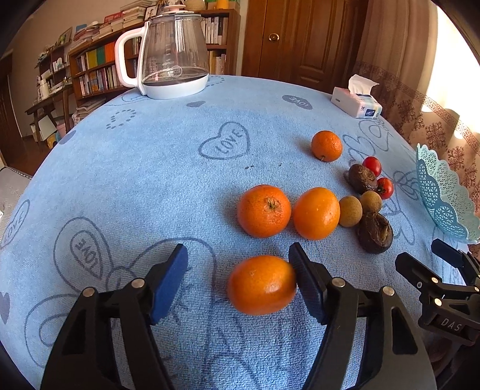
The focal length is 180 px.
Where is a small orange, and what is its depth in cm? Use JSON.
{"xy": [262, 283], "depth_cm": 8.5}
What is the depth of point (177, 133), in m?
0.22
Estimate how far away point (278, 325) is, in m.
0.10
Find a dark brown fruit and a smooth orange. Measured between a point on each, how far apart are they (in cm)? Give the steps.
Dark brown fruit: pixel (375, 233), depth ~ 12.5 cm
Smooth orange: pixel (264, 209), depth ~ 12.0 cm
Difference in the image plane ~ 10.4 cm
Depth difference = 12.5 - 12.0 = 0.5 cm
Straight-line distance = sqrt(difference in the image plane**2 + depth difference**2) = sqrt(10.4**2 + 0.5**2) = 10.4 cm
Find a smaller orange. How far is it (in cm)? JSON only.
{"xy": [327, 148], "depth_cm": 19.1}
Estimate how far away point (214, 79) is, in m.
0.39
